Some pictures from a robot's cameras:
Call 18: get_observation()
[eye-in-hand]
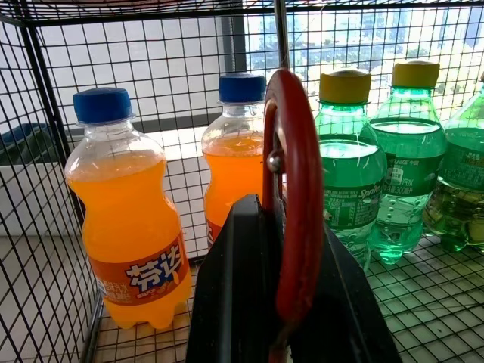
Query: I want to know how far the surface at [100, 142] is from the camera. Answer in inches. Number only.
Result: 7.1
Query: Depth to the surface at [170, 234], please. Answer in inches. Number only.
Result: 7.8
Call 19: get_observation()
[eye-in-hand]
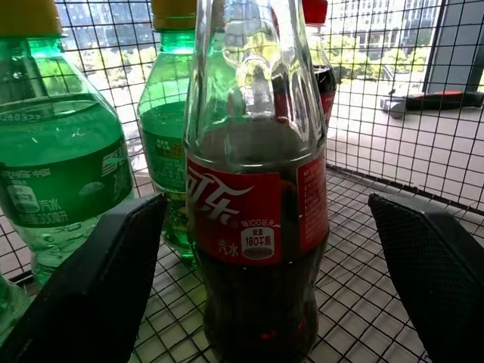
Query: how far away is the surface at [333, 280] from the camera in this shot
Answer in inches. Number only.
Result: 7.3
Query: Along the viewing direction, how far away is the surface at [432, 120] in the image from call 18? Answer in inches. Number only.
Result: 8.9
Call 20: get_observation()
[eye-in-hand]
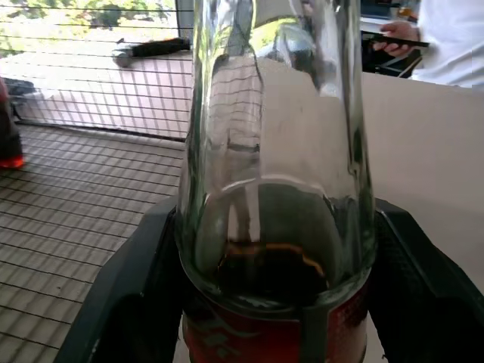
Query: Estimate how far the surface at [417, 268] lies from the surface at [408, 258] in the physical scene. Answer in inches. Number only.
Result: 0.1
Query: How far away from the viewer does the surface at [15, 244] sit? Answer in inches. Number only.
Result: 7.8
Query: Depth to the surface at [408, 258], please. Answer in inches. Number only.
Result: 2.5
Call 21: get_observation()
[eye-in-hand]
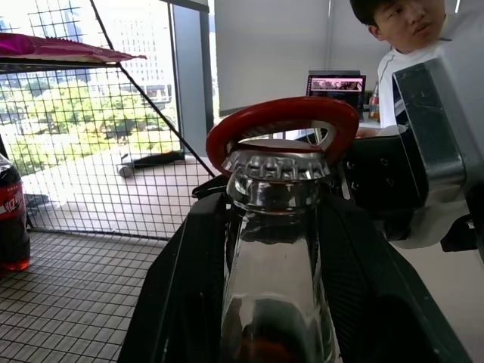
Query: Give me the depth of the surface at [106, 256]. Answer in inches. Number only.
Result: 12.9
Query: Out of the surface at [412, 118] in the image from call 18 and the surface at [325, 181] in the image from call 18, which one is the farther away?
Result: surface at [412, 118] in the image from call 18
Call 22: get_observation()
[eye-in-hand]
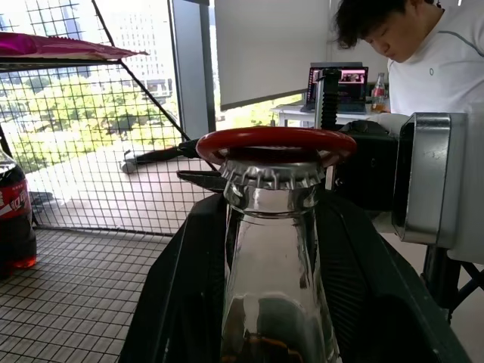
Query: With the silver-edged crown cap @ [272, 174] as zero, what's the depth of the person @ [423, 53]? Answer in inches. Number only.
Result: 31.9
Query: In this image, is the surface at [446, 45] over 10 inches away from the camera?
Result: yes
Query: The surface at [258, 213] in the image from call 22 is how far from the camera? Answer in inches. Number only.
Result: 3.1
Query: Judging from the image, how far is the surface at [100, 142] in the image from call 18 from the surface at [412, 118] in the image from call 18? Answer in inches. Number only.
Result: 8.7
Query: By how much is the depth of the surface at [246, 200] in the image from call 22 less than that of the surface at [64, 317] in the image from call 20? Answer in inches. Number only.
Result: 3.2
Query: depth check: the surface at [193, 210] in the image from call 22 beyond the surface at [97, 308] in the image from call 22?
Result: no
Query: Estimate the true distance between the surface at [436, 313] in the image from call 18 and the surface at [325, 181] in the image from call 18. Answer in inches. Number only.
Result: 5.3
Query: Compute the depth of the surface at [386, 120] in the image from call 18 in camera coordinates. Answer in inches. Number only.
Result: 9.4
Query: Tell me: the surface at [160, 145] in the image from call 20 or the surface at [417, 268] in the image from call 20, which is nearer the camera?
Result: surface at [417, 268] in the image from call 20
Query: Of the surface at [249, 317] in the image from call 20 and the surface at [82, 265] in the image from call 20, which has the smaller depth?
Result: surface at [249, 317] in the image from call 20
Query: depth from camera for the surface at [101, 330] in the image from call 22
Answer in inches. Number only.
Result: 9.1
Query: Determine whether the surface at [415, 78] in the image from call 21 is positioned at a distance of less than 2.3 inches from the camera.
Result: no
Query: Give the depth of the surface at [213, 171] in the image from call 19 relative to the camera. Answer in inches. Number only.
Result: 3.6
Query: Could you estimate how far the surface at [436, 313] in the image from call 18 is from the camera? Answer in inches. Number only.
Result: 8.7
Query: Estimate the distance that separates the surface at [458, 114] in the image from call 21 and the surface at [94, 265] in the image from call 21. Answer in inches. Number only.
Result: 13.1
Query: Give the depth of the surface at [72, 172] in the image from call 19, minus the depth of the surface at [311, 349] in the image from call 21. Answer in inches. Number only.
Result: 1.5
